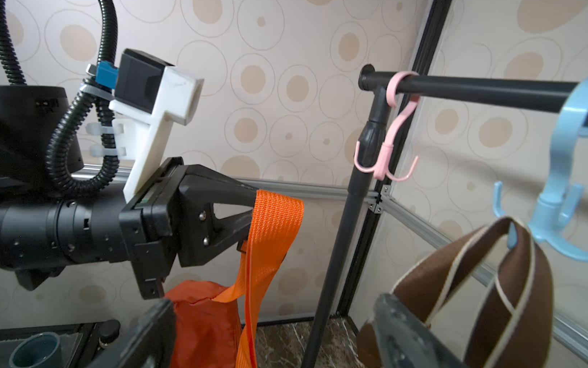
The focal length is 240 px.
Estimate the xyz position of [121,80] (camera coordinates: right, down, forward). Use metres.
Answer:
(-0.105, -0.059, 0.136)

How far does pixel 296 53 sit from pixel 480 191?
0.48 m

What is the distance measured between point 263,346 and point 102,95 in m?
0.74

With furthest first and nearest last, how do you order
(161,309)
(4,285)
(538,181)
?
(4,285) > (538,181) > (161,309)

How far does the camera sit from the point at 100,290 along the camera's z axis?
599 mm

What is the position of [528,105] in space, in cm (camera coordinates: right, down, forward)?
(16.1, -5.2, 17.8)

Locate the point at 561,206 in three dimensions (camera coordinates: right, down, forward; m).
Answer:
(0.190, 0.014, 0.190)

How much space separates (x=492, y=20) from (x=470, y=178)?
311mm

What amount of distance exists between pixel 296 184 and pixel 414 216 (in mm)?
319

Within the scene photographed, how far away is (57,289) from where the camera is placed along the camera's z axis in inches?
22.05

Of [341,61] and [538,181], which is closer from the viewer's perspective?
[538,181]

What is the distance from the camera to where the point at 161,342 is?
0.09m

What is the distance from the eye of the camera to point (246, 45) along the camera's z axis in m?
0.50

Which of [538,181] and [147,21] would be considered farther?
[538,181]

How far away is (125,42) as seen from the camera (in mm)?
427

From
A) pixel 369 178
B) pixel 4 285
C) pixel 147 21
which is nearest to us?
pixel 369 178

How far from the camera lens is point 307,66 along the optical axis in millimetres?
567

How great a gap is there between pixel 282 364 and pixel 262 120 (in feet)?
1.99

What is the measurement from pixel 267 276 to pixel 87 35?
0.53 meters

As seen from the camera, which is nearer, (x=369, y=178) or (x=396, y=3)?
(x=369, y=178)

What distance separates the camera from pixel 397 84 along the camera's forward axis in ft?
0.88

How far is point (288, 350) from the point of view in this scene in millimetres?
714

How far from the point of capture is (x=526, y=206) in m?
0.47
